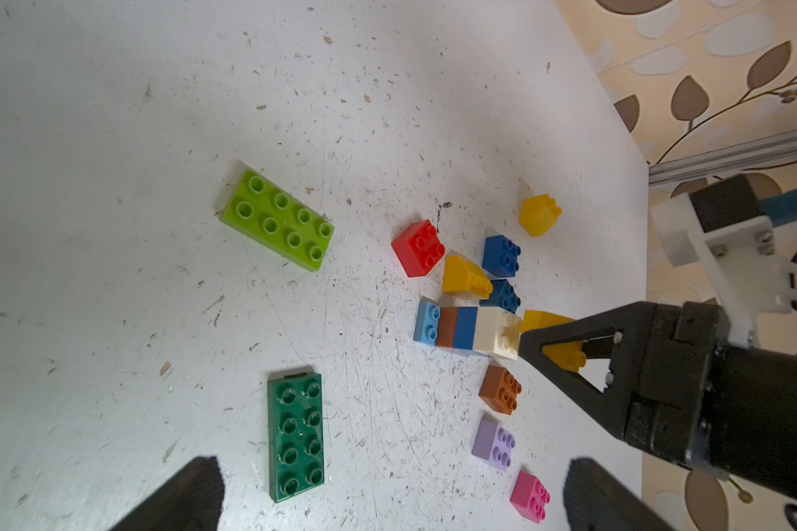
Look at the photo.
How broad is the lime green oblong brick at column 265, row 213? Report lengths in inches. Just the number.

1.3

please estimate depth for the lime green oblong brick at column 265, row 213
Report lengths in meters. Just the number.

0.207

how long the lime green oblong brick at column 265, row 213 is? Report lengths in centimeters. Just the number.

6.3

